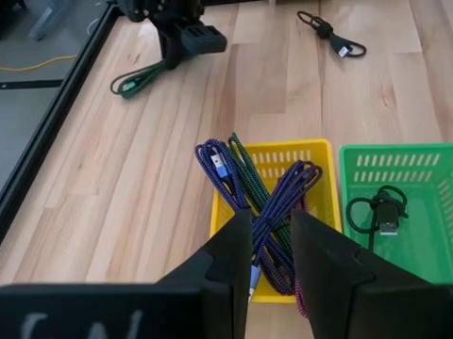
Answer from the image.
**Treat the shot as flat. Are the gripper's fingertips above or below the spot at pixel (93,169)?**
Below

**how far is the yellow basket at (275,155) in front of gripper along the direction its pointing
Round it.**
21 cm

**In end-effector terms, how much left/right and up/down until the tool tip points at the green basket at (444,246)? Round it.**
18 cm right, 11 cm down

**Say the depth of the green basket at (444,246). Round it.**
28 cm

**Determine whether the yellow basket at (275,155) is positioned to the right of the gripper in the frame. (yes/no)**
Yes

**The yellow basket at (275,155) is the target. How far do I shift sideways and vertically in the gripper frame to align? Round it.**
2 cm right, 4 cm down

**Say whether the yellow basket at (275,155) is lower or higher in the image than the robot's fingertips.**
Higher

